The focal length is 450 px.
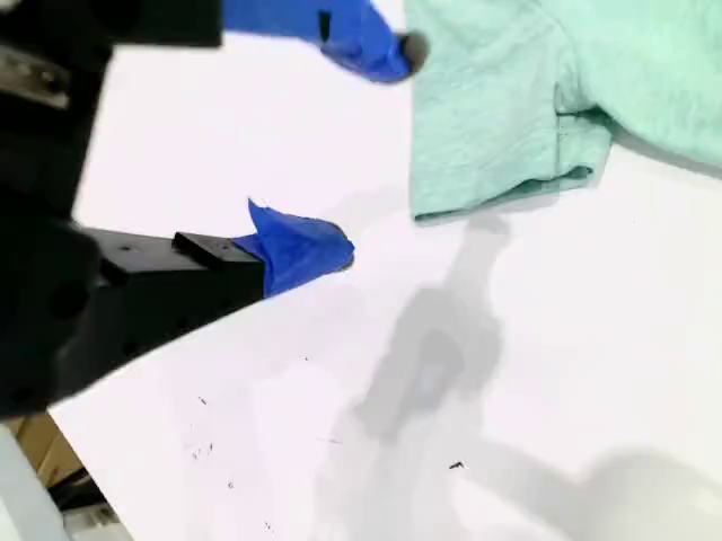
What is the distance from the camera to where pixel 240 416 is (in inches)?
7.67

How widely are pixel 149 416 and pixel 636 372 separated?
0.721 ft

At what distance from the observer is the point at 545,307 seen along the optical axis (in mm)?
134

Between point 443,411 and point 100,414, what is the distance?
0.698 feet

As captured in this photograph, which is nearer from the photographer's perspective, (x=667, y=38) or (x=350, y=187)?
(x=667, y=38)

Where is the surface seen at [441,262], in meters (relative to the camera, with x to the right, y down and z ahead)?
(0.026, -0.005, 0.151)

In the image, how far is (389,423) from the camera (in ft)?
0.52

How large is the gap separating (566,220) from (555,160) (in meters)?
0.02

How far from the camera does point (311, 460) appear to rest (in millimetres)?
175

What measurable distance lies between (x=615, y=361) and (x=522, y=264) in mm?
38

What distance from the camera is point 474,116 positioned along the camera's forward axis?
144 mm

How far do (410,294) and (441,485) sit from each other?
0.214ft

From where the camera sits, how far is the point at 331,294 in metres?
0.17

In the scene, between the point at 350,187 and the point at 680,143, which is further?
the point at 350,187

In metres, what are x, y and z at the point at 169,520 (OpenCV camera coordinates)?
(-0.097, 0.122, 0.220)

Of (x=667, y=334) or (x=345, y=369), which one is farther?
(x=345, y=369)

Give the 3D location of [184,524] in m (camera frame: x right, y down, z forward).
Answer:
(-0.087, 0.121, 0.214)

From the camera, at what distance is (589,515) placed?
12.6 centimetres

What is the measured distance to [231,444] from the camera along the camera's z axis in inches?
7.78

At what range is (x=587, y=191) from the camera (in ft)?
0.42

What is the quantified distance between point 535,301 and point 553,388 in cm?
2.7
